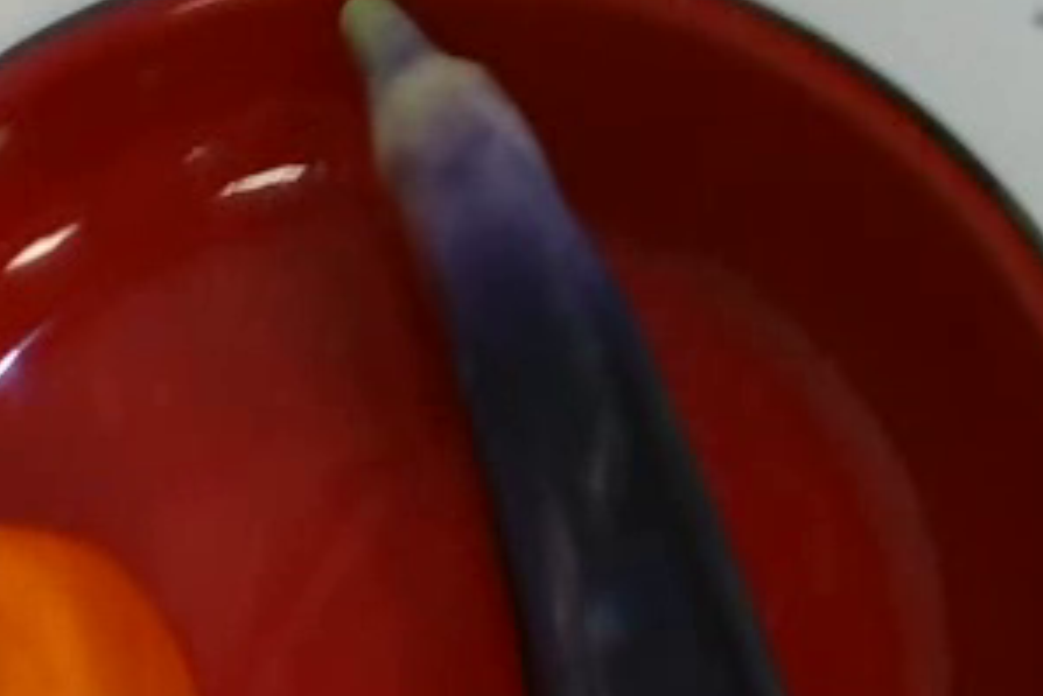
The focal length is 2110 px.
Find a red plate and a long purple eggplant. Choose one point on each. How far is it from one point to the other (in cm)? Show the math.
Red plate: pixel (281, 246), depth ≈ 38.8 cm
Long purple eggplant: pixel (628, 613), depth ≈ 31.8 cm
Difference across the image ≈ 8.5 cm
Depth difference = 38.8 - 31.8 = 7.0 cm
Total distance = √(difference across the image² + depth difference²) = √(8.5² + 7.0²) = 11.0 cm
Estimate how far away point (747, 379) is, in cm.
36.5
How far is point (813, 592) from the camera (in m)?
0.352
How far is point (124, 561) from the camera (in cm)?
37.8
